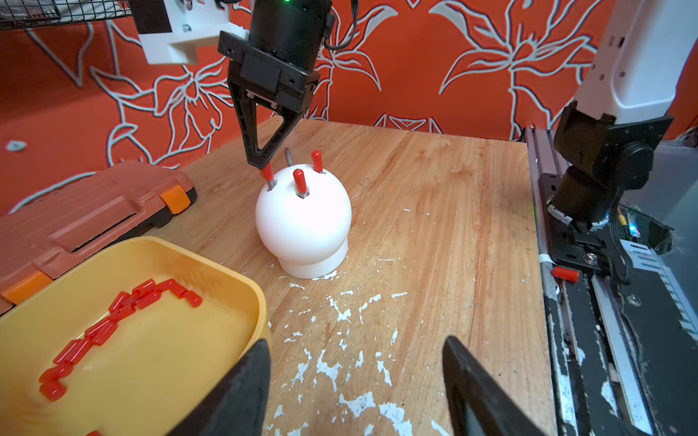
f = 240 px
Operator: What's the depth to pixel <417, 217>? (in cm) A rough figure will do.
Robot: 39
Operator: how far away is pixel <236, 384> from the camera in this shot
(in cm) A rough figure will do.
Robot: 7
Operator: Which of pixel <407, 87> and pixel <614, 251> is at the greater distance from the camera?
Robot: pixel <407, 87>
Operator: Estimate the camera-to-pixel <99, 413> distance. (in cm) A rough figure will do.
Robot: 22
